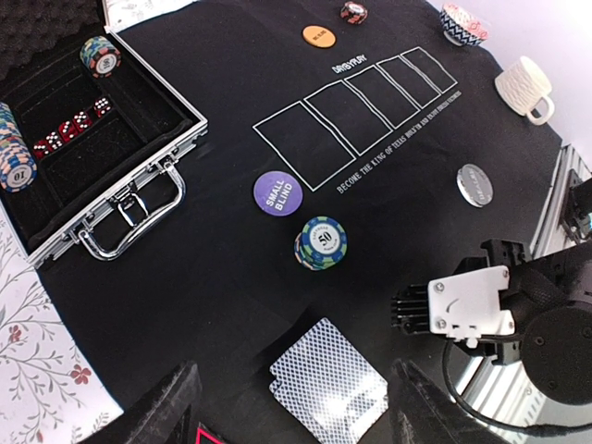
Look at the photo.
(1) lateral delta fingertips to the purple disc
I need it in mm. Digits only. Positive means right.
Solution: -15
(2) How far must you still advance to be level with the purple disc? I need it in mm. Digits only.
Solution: 219
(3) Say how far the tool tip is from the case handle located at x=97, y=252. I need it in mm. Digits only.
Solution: 212
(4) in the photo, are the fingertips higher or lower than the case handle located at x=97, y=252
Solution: lower
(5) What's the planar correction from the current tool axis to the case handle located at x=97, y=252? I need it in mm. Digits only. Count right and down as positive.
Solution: -164, 36
